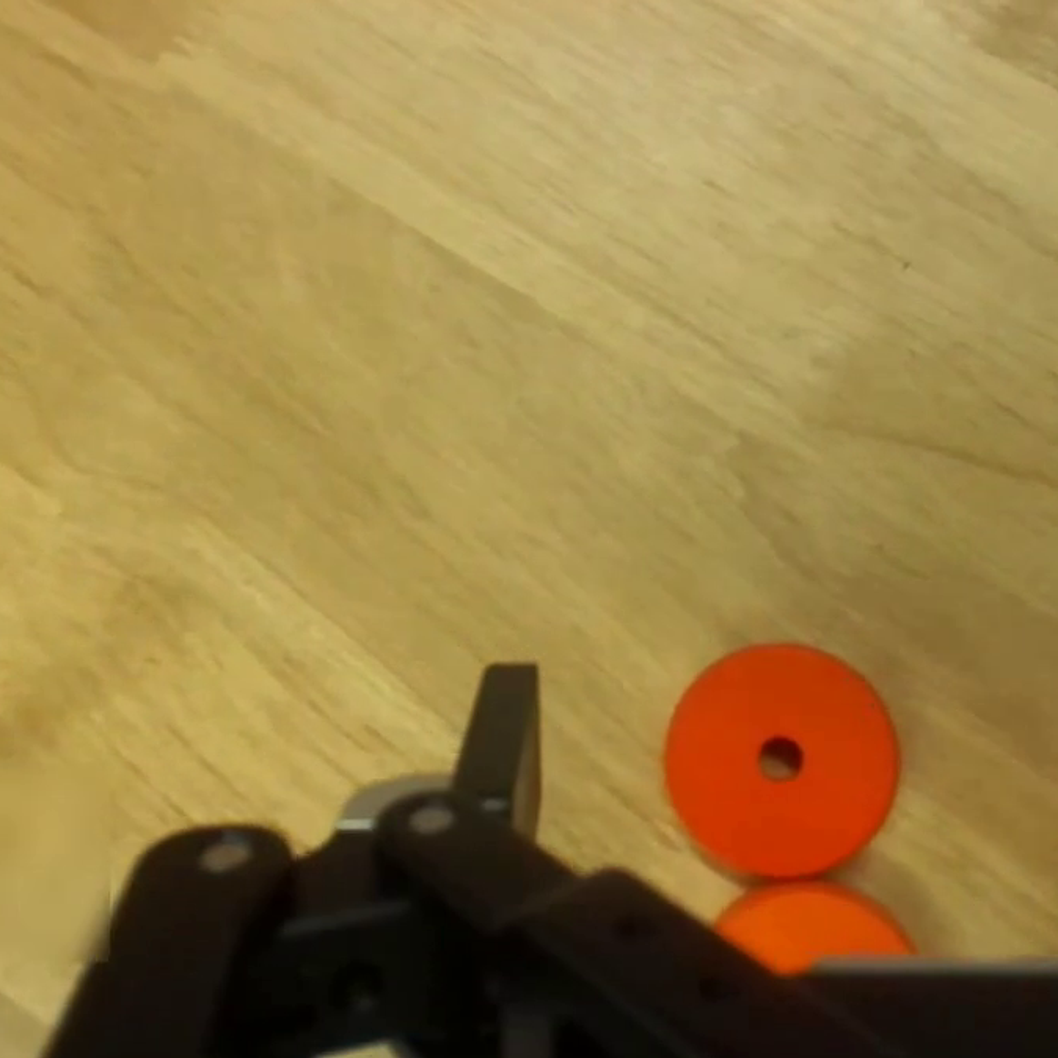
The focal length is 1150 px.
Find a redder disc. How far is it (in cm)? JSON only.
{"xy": [780, 740], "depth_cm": 18.6}
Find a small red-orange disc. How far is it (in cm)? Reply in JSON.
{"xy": [801, 923], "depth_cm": 17.7}
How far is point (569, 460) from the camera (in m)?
0.198
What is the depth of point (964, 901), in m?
0.185
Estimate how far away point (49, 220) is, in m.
0.213
